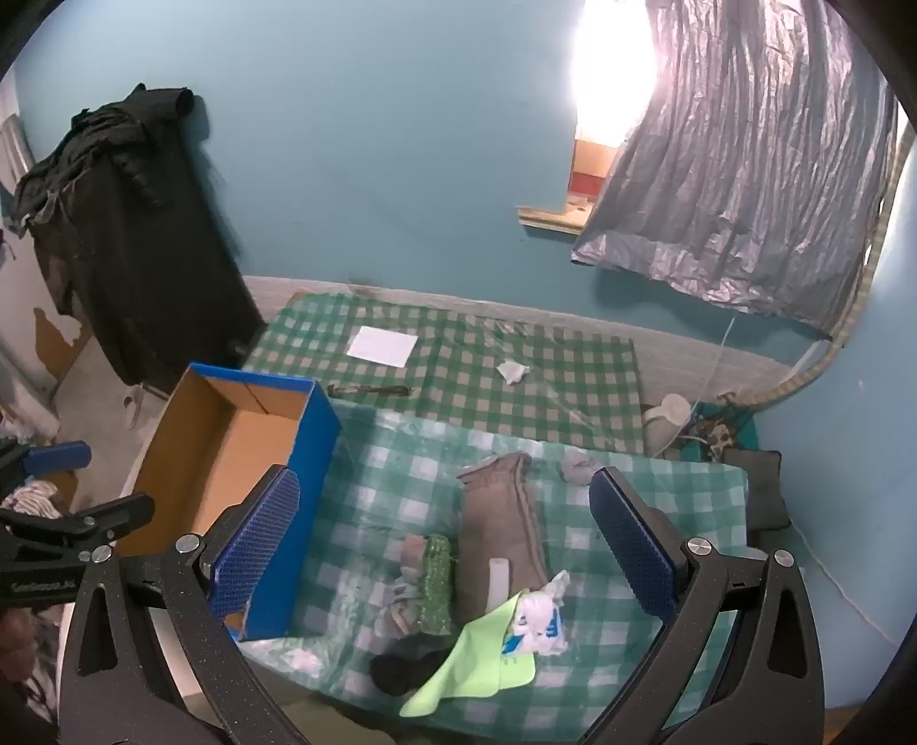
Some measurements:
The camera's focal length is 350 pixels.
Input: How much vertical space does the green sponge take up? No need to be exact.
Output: The green sponge stands 61 mm high.
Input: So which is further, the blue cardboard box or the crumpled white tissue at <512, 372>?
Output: Comparing the crumpled white tissue at <512, 372> and the blue cardboard box, the more distant object is the crumpled white tissue.
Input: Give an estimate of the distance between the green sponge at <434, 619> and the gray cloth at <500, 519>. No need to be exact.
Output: A string stretched from the green sponge at <434, 619> to the gray cloth at <500, 519> would measure 127 mm.
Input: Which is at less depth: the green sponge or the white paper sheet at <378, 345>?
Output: Weighing the green sponge against the white paper sheet at <378, 345> for camera distance, the nearer is the green sponge.
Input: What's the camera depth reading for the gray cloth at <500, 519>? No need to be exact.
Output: The camera is separated from the gray cloth at <500, 519> by 339 mm.
